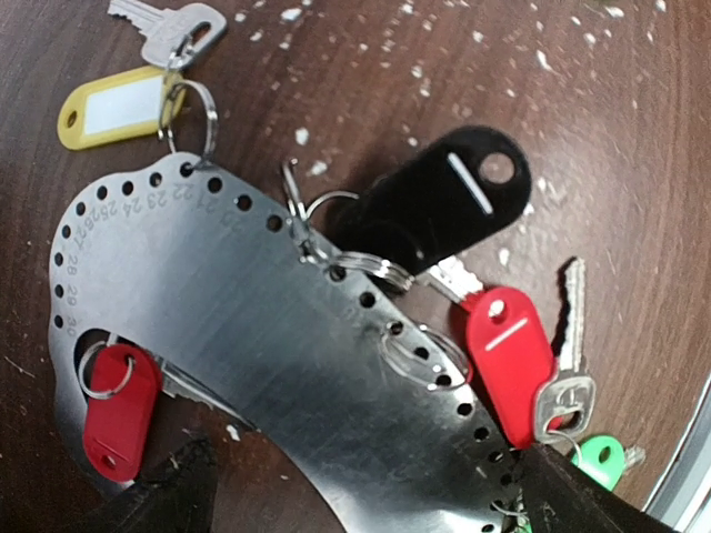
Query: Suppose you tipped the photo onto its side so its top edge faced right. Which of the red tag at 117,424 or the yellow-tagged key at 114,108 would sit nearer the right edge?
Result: the yellow-tagged key
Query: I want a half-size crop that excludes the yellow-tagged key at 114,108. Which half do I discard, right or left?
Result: left
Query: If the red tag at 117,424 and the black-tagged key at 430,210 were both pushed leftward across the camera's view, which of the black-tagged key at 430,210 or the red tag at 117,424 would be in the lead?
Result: the red tag
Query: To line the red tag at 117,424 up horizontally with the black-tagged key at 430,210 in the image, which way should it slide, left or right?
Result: right
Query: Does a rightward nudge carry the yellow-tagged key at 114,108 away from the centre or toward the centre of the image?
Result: toward the centre
